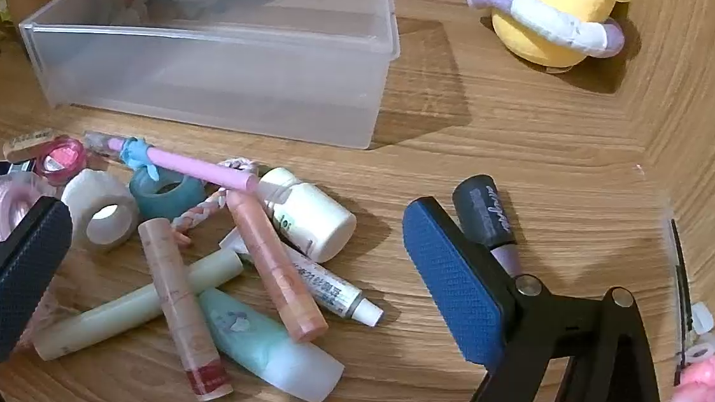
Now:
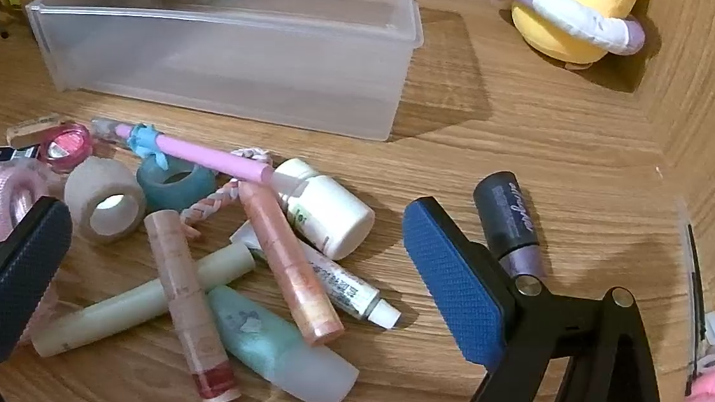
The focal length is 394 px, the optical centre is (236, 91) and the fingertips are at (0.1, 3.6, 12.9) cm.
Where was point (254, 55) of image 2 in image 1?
[237, 69]
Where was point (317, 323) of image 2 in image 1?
[302, 321]
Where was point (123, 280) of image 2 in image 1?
[118, 287]
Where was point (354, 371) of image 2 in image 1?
[340, 366]
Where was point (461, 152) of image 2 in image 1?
[440, 157]
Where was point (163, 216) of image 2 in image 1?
[155, 224]
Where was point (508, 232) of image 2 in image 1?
[485, 232]
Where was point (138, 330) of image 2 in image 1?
[133, 332]
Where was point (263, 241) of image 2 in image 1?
[250, 246]
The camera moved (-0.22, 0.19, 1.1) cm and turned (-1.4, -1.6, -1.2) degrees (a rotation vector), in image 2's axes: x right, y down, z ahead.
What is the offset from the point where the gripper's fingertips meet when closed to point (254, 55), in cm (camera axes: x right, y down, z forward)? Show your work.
In image 1: (237, 69)
Lens distortion: small
Corrected for the turn = (237, 69) rotated by (1.4, 1.6, 1.2) degrees = (249, 59)
Disparity in x = 249 - 254 = -5 px, too small to triangulate
Estimated depth ≈ 22.0 cm
Right of the camera = (x - centre x) * depth / focal length = (254 - 236) * 22.0 / 394 = 1.0 cm
Down from the camera = (y - centre y) * depth / focal length = (55 - 91) * 22.0 / 394 = -2.0 cm
Offset = (right, down, depth) - fingertips = (1.0, -2.0, 22.0) - (0.1, 3.6, 12.9) = (0.9, -5.6, 9.1) cm
Would closing now pinch that exact spot? no
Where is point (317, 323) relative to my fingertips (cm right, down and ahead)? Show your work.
In image 1: (302, 321)
Lens distortion: too large to triangulate
Estimated depth ≈ 12.7 cm
Right of the camera ≈ 3.1 cm
Down from the camera ≈ 8.7 cm
Offset = (right, down, depth) - fingertips = (3.1, 8.7, 12.7) - (0.1, 3.6, 12.9) = (3.0, 5.1, -0.2) cm
Would closing now pinch that exact spot? no
